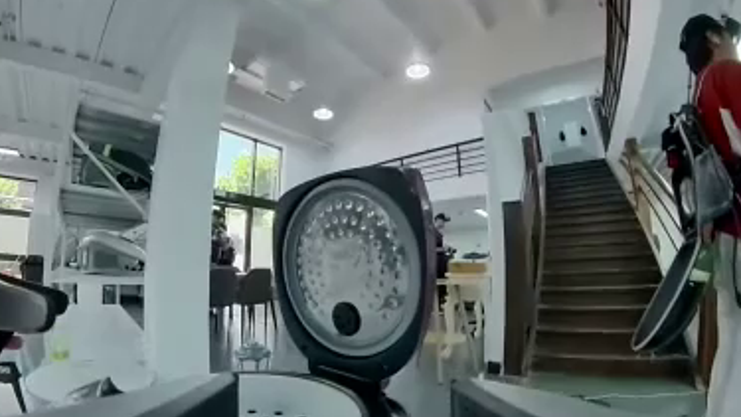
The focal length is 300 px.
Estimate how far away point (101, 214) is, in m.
1.714
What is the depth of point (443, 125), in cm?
618.4
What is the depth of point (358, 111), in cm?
749.5
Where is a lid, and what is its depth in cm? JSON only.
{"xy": [356, 240], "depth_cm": 37.9}
